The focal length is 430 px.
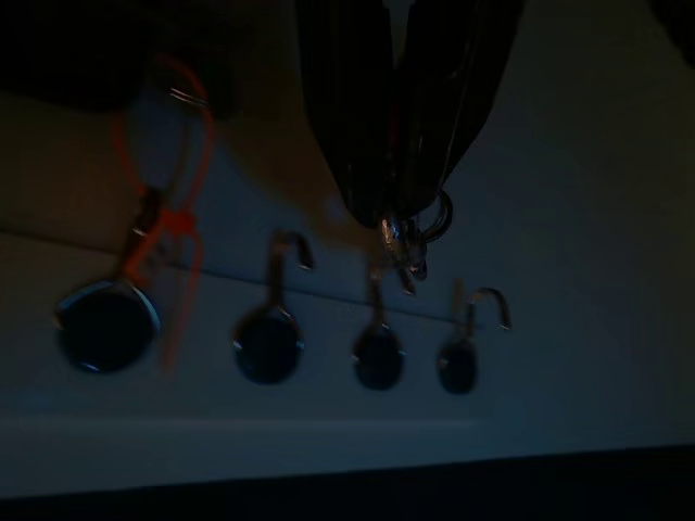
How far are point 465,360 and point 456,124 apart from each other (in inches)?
6.05

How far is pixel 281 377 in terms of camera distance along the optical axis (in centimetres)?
15.1

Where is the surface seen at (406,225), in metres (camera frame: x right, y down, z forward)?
(0.014, -0.010, 0.106)

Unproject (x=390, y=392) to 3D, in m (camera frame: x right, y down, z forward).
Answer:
(0.017, 0.053, 0.180)

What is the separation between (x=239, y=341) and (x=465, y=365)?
11.6cm

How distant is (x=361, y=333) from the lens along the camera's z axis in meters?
0.17

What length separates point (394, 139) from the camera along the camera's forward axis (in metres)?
0.08

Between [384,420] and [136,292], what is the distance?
0.359 ft

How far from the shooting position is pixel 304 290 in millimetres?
158

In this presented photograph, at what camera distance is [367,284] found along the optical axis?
0.18 meters

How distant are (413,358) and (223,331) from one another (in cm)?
8.7

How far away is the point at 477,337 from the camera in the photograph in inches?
8.46

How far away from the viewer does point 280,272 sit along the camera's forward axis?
0.499 feet

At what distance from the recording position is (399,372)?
7.24 inches

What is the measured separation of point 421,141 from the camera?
79mm

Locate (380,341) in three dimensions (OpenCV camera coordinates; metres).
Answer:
(0.013, 0.031, 0.179)

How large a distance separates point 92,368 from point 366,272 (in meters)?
0.10

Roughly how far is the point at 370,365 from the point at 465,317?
2.42 inches
